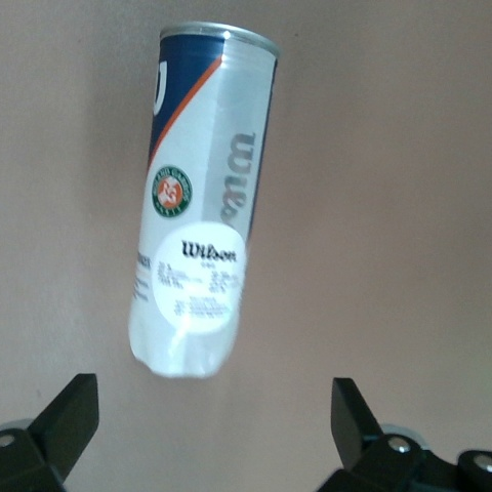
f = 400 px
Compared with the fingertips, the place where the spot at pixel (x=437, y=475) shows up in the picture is lower.
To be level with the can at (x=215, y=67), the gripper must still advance 6.8 centimetres.
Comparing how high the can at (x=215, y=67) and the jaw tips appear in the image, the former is higher.
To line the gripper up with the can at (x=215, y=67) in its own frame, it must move 15.8 centimetres up.
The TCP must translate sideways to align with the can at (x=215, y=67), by 0.4 centimetres to the left.
